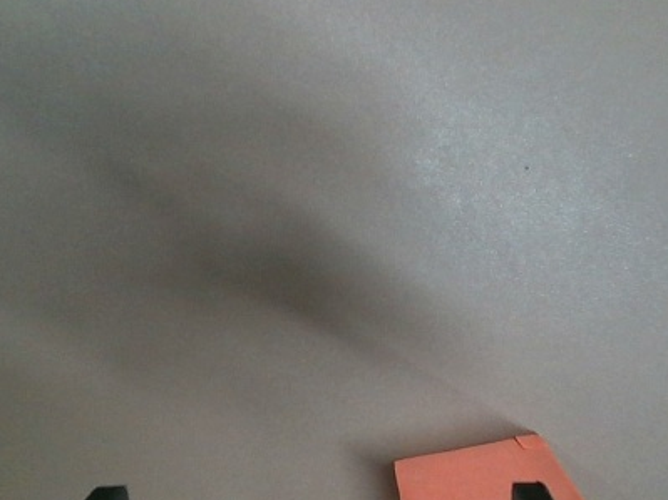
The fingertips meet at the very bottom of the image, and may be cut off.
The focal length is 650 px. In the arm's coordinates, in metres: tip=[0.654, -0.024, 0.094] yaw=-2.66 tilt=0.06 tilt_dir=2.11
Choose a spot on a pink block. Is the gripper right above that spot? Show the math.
Pink block: pixel (452, 490)
Going straight down, the gripper lands at: (334, 362)
Gap right in the image ≈ 0.044 m
Gap up in the image ≈ -0.040 m
Image right, in the arm's axes = (cos(yaw), sin(yaw)) = (cos(-2.66), sin(-2.66)) = (-0.886, -0.463)
Image up, in the arm's axes = (-sin(yaw), cos(yaw)) = (0.463, -0.886)
Move = gap right × image right + gap up × image up = 0.044 × (-0.886, -0.463) + (-0.040) × (0.463, -0.886) = (-0.058, 0.015) m
Target = tip + move = (0.654, -0.024) + (-0.058, 0.015) = (0.596, -0.009) m
Length of the move = √((-0.058)² + 0.015²) = 0.060 m
Lined up (within 0.02 m)? 0.060 ≥ 0.02, so no
